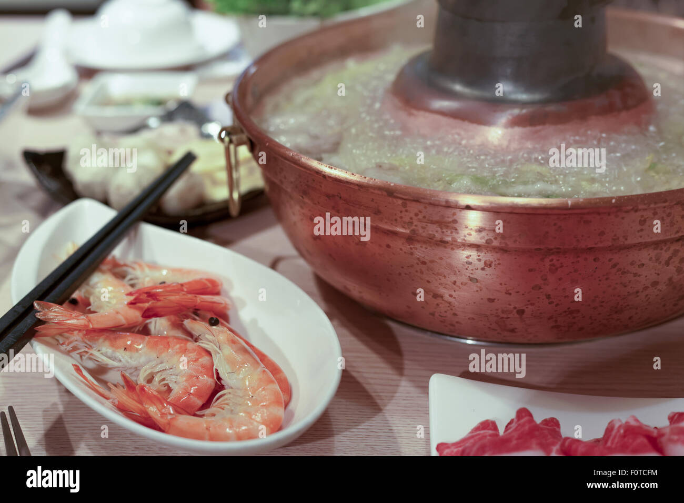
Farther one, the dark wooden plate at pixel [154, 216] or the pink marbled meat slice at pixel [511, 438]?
The dark wooden plate
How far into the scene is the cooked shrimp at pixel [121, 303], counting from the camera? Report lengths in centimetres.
47.3 cm
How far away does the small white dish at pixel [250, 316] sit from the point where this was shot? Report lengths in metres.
0.484 m
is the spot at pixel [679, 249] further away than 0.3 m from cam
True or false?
True
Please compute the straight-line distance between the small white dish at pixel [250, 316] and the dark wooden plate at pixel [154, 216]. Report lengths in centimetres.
12.1 cm
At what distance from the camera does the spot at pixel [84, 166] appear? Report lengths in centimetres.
59.4 cm
